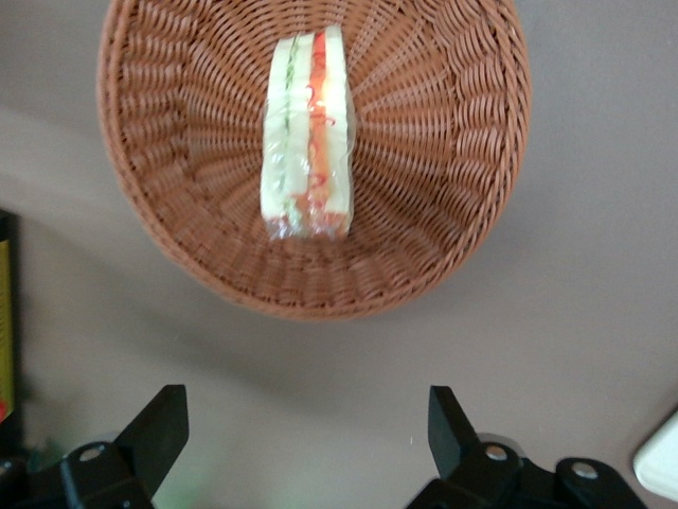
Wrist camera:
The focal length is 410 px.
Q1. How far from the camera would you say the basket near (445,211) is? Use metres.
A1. 0.320 m

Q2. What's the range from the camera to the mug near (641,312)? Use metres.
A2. No mug in view, so I can't say.

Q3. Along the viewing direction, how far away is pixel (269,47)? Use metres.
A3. 0.300 m

